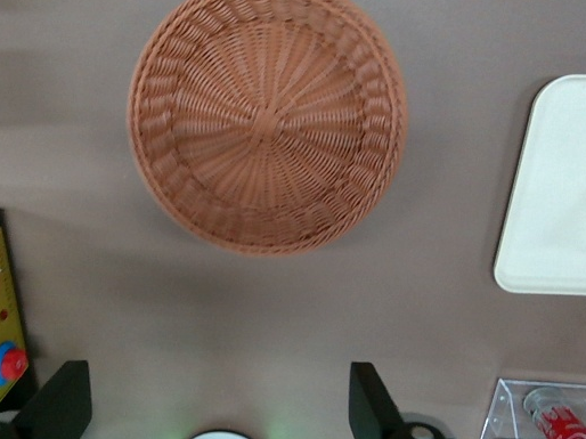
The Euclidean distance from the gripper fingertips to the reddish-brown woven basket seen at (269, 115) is 15.1 in.
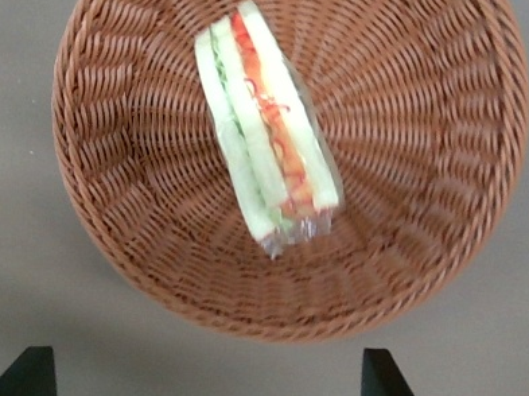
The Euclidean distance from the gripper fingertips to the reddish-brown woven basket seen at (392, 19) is 10.3 in.
